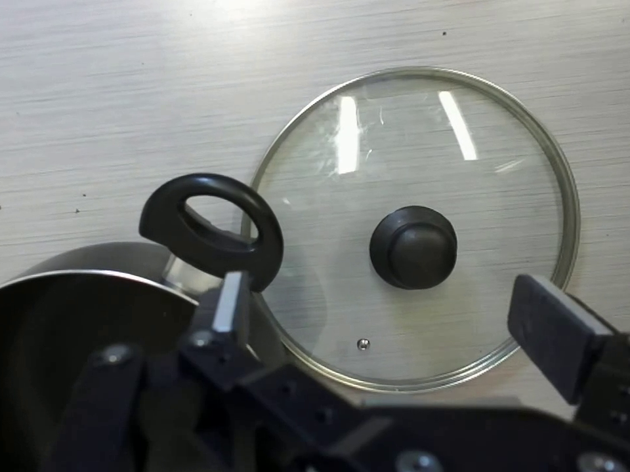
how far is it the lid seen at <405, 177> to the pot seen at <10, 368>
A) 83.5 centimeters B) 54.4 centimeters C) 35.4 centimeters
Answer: C
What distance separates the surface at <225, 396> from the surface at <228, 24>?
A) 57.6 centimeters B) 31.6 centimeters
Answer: B
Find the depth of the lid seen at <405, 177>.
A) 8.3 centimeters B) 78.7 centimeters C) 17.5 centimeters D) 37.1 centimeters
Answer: D
